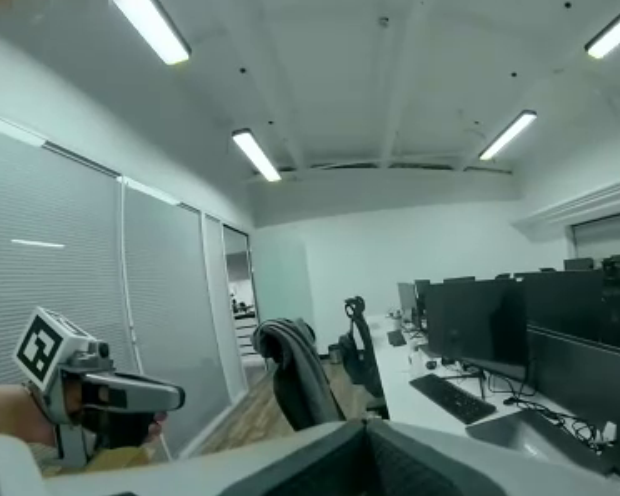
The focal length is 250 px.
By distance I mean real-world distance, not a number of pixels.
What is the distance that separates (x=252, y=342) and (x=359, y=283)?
11.178 ft

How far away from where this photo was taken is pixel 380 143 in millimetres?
4128

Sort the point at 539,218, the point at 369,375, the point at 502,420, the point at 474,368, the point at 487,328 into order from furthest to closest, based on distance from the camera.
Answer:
the point at 539,218 → the point at 369,375 → the point at 474,368 → the point at 487,328 → the point at 502,420

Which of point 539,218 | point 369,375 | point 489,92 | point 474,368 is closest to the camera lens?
point 474,368

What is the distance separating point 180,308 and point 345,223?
3.000 metres

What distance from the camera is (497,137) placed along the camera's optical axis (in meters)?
2.567

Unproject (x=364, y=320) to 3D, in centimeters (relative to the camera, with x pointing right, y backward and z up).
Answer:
(46.3, -208.0, -62.8)

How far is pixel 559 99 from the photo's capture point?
6.839 ft

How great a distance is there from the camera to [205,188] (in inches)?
127.71

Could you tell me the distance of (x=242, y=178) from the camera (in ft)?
14.654

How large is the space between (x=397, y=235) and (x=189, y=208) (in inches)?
126.62

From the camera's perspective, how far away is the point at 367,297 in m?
4.130

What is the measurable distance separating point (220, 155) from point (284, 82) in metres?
1.433

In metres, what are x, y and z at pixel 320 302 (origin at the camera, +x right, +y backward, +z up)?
(0.172, -4.271, -0.927)

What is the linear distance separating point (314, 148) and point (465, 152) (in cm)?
270.5

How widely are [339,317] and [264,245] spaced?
182.8 centimetres

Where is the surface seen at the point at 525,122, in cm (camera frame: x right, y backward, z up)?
(225.9, -207.3, 153.2)

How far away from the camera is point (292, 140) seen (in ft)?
12.476

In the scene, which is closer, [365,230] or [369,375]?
[369,375]

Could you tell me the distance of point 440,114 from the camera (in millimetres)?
3165

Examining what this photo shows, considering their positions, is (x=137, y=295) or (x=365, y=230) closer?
(x=137, y=295)

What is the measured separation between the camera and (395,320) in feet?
7.482

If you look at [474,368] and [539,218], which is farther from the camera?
[539,218]
